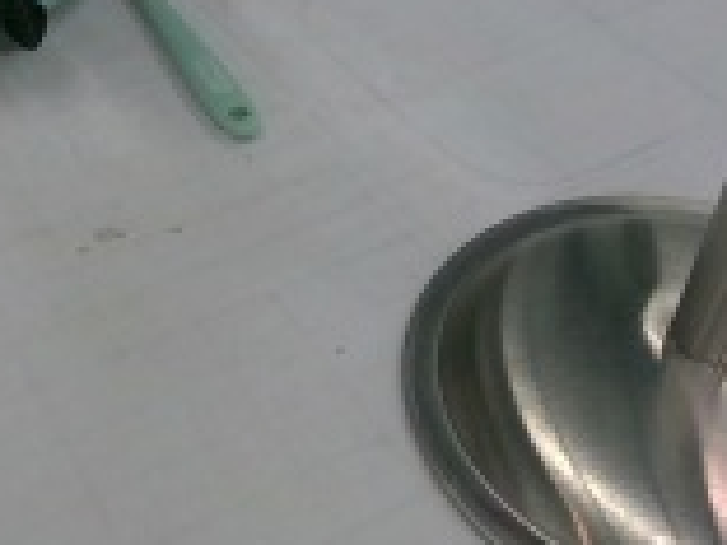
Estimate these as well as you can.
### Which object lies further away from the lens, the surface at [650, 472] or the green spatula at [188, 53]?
the green spatula at [188, 53]

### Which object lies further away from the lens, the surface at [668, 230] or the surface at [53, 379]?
the surface at [668, 230]

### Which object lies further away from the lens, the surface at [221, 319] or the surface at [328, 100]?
the surface at [328, 100]

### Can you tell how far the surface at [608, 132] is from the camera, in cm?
35.1 cm

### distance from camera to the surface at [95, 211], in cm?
31.3 cm

